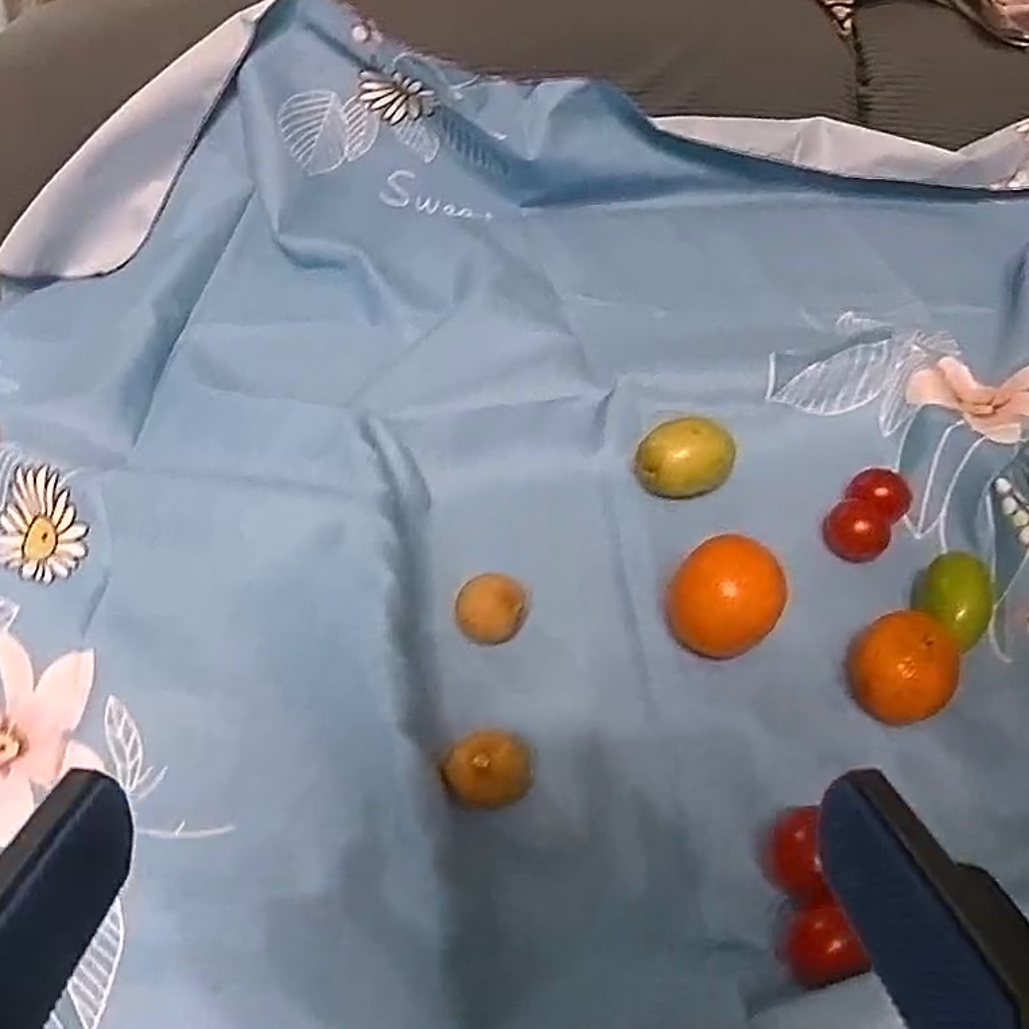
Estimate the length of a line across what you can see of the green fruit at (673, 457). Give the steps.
Real span ≈ 4.6 cm
Edges: (633, 457), (734, 457)
Span in pixels = 734 - 633 = 101 px
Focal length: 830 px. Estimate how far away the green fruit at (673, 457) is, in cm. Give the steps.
Distance = focal length × real span / span in pixels = 830 × 4.6 / 101 = 37.8 cm
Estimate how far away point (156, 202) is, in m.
0.552
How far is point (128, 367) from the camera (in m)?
0.426
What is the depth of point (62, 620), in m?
0.315
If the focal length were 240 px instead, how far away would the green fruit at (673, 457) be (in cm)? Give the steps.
Distance = focal length × real span / span in pixels = 240 × 4.6 / 101 = 10.9 cm
